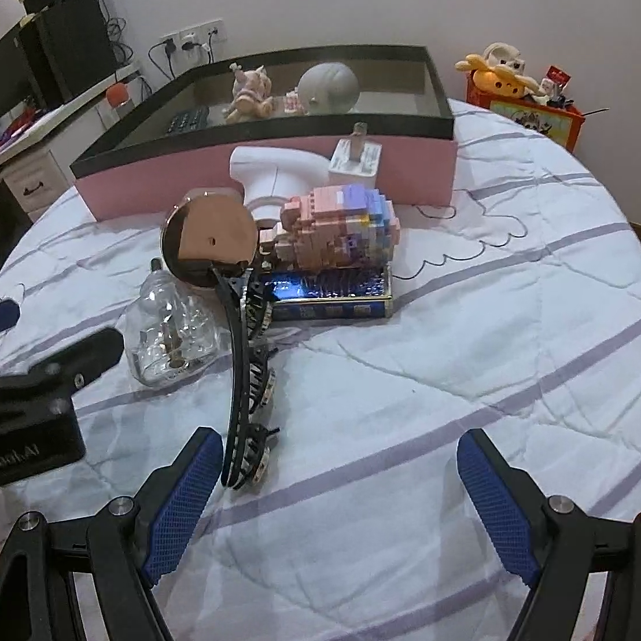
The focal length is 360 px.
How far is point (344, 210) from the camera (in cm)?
14.1
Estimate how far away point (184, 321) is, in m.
0.155
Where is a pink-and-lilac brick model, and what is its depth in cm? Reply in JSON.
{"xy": [346, 224], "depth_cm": 14.3}
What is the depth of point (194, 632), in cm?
9.2
